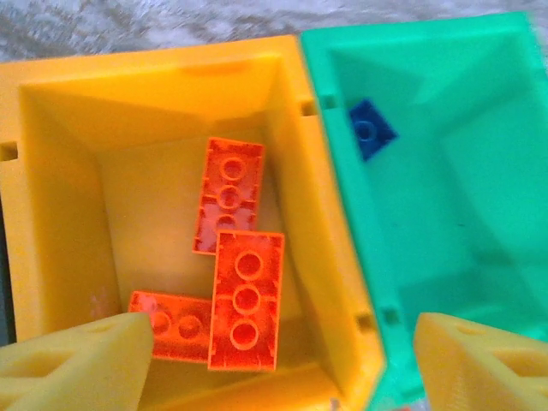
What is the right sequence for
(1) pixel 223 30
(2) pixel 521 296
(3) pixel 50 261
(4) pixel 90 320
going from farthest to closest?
(1) pixel 223 30, (2) pixel 521 296, (4) pixel 90 320, (3) pixel 50 261

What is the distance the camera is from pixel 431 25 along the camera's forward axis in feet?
0.51

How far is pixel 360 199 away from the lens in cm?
13.4

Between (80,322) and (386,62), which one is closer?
(80,322)

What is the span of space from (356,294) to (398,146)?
0.438 feet

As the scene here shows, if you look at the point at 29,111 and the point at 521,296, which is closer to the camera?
the point at 29,111

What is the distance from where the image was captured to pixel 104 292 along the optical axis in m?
0.16

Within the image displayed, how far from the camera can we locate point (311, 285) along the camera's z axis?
0.550 feet

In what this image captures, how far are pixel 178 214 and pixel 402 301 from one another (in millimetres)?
148

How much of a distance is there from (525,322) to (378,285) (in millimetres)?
116

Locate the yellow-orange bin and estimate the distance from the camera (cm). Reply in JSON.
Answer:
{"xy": [60, 171], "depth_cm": 14.0}

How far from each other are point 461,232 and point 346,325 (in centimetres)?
13.8

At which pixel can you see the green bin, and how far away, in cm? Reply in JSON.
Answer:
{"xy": [445, 171], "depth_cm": 23.0}

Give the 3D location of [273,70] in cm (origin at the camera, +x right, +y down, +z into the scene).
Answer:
(-0.2, -6.0, 14.9)

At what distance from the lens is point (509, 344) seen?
71mm

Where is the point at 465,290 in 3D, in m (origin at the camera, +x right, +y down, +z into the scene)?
(0.122, 0.055, 0.217)

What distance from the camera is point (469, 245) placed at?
22.2 cm

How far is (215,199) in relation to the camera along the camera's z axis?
179 millimetres

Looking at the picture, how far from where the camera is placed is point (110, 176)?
19.3 centimetres
